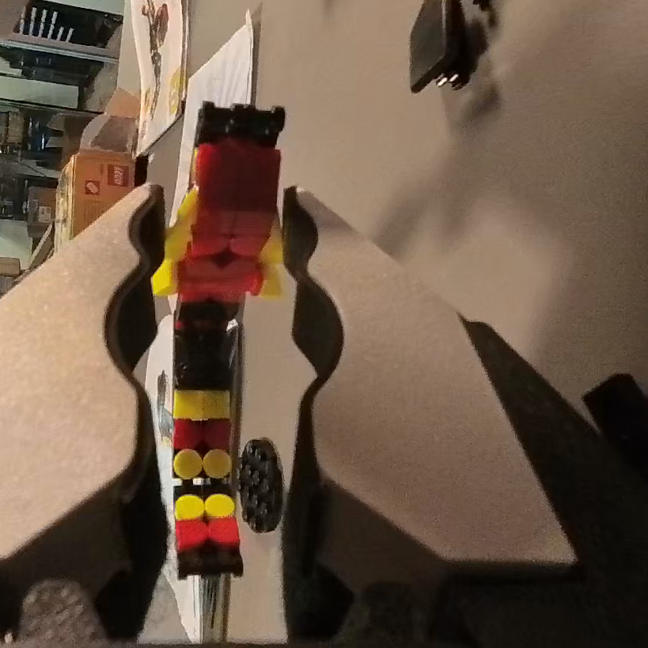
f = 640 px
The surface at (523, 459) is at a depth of 8.1 centimeters.
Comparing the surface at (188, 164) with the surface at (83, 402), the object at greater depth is the surface at (188, 164).
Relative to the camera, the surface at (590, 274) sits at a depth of 11.9 centimeters.
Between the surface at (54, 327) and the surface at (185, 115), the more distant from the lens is the surface at (185, 115).
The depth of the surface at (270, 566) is 22.6 centimeters.
